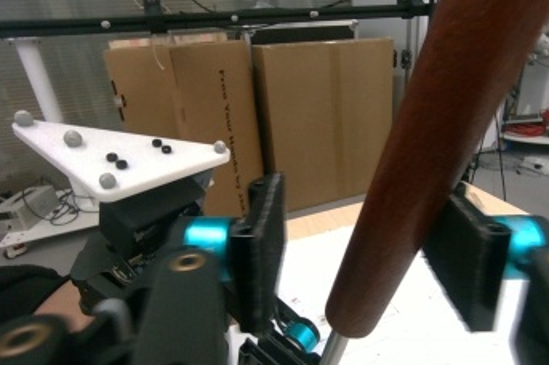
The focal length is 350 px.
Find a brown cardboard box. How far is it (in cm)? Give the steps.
Pixel: (325, 79)
Edges: (321, 42), (331, 200)
Span in pixels = sqrt((331 - 321)^2 + (200 - 42)^2) = 158 px
Actual span ≈ 89.4 cm
Distance = focal length * actual span / span in pixels = 350 * 89.4 / 158 = 198.0 cm
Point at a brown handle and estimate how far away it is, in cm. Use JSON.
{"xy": [485, 26], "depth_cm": 5.6}
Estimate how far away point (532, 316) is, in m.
0.066
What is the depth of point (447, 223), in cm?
8.5
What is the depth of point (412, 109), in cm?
6.8
